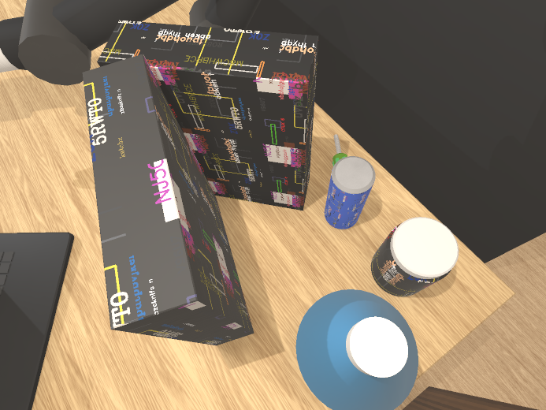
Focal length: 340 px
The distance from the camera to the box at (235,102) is 342 millimetres.
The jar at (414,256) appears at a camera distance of 393 millimetres.
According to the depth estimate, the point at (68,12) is 464 millimetres from the camera.
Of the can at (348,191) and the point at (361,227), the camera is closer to the can at (348,191).
